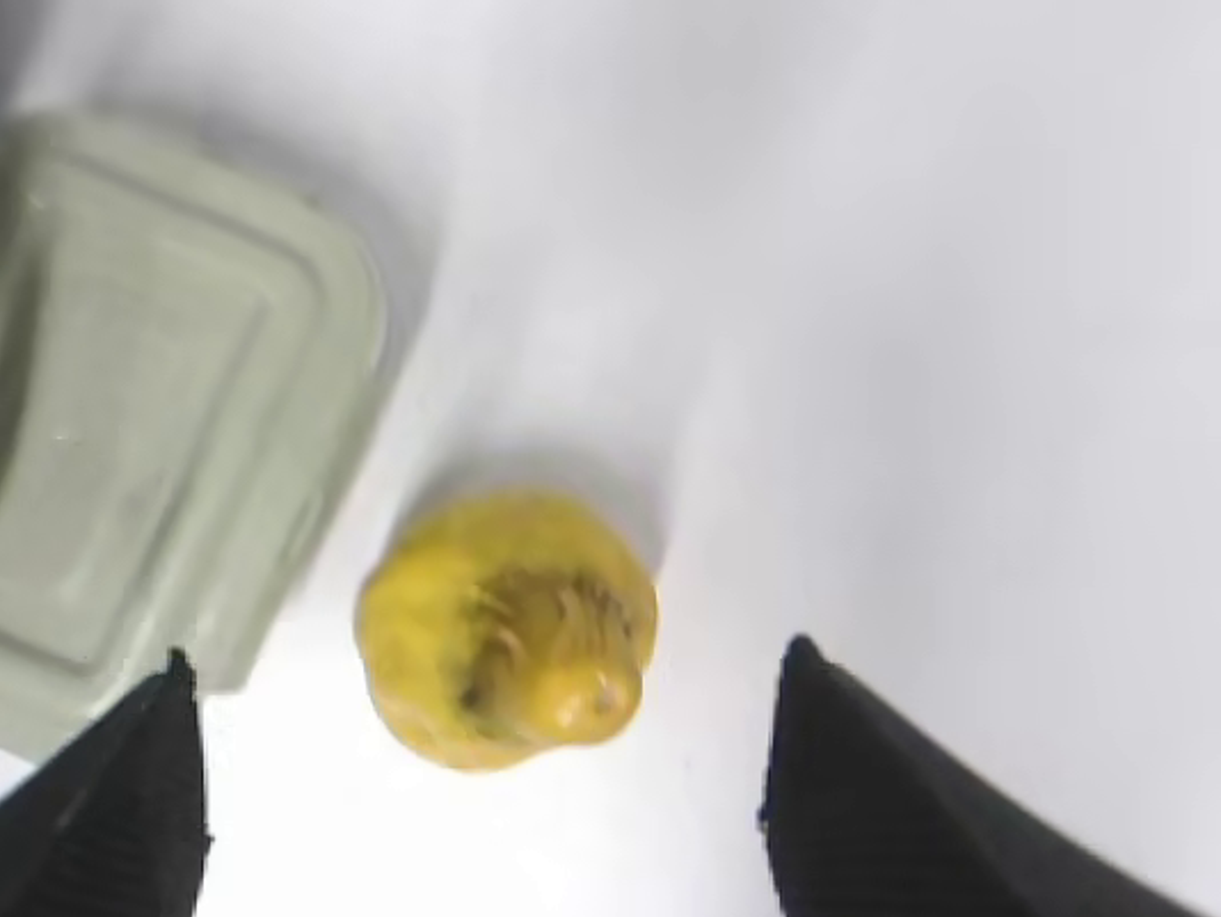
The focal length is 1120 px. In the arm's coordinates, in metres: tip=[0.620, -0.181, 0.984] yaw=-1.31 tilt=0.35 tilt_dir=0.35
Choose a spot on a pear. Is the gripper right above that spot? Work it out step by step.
Pear: at (511, 630)
Going straight down, the gripper lands at: (491, 566)
Error right in the picture ≈ 0.005 m
Error up in the picture ≈ -0.014 m
Picture right, in the arm's axes = (cos(yaw), sin(yaw)) = (cos(-1.31), sin(-1.31)) = (0.258, -0.966)
Picture up, in the arm's axes = (-sin(yaw), cos(yaw)) = (0.966, 0.258)
Move = error right · picture right + error up · picture up = 0.005 · (0.258, -0.966) + (-0.014) · (0.966, 0.258) = (-0.012, -0.008) m
Target = tip + move = (0.620, -0.181) + (-0.012, -0.008) = (0.608, -0.189) m
Length of the move = √((-0.012)² + (-0.008)²) = 0.014 m
Lined up (within 0.02 m)? 0.014 < 0.02, so yes
